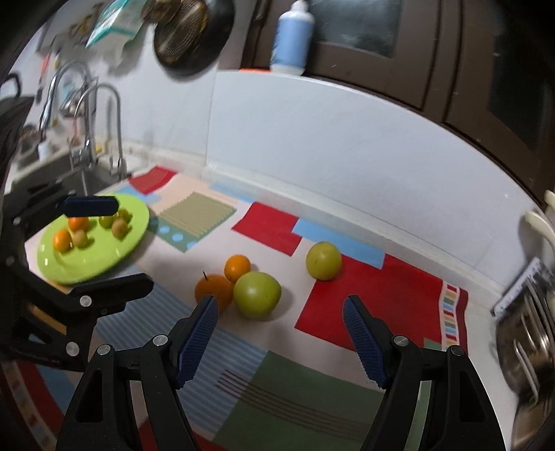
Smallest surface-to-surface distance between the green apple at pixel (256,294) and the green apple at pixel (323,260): 75 mm
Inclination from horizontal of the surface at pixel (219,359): 0 degrees
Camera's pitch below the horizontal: 34 degrees
